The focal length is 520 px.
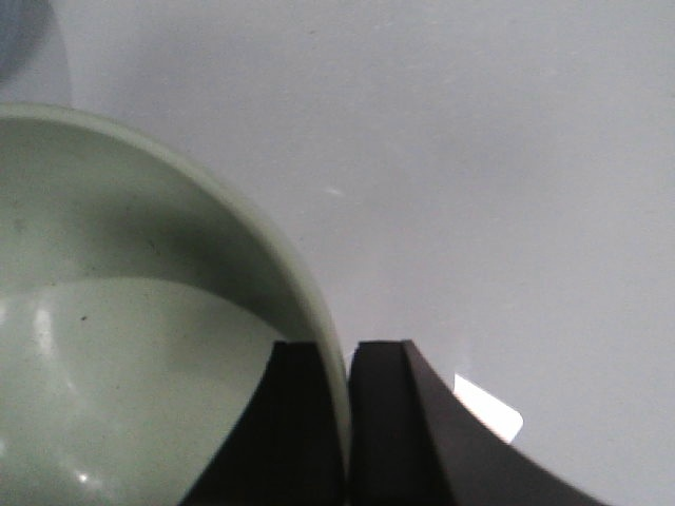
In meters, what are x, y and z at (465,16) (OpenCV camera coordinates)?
(0.057, -0.097, 0.225)

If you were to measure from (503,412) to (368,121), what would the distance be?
141 millimetres

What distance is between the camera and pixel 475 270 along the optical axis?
8.96 inches

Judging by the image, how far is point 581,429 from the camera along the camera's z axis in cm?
22.4

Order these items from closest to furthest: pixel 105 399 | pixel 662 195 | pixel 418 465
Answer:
1. pixel 418 465
2. pixel 105 399
3. pixel 662 195

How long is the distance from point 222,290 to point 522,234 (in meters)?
0.133

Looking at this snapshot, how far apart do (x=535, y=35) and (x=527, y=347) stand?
0.133 m

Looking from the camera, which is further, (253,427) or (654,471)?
(654,471)

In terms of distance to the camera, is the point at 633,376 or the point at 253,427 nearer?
the point at 253,427

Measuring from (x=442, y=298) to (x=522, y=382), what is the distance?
0.049 m

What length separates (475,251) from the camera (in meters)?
0.227

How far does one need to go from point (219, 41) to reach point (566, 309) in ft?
0.638

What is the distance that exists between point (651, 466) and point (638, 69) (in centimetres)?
16.7

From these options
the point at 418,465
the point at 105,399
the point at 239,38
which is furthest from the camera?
the point at 239,38

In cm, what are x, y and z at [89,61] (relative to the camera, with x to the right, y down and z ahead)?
(-11.6, -8.5, 24.7)

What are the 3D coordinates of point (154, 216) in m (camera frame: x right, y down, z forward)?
(-0.054, -0.007, 0.155)

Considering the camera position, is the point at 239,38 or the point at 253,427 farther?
the point at 239,38

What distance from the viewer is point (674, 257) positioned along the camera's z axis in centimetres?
21.7

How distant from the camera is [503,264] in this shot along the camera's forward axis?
22.6 centimetres

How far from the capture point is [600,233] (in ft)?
0.723

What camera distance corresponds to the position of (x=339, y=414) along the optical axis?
0.088m

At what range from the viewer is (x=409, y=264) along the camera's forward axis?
231 mm

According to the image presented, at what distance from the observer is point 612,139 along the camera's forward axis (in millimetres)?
219
